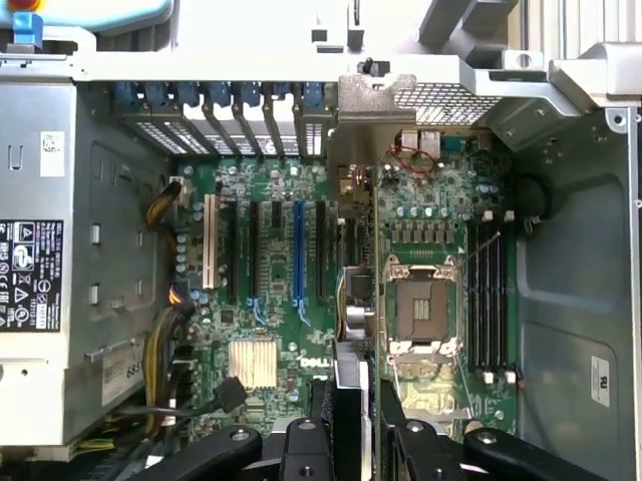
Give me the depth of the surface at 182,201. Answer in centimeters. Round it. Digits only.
36
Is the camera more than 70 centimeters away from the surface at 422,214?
no
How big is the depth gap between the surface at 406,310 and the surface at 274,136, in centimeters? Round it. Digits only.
6
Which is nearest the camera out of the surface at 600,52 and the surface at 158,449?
surface at 600,52
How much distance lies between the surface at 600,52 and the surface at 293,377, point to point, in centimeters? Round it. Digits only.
34
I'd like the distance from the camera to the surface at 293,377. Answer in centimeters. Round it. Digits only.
37
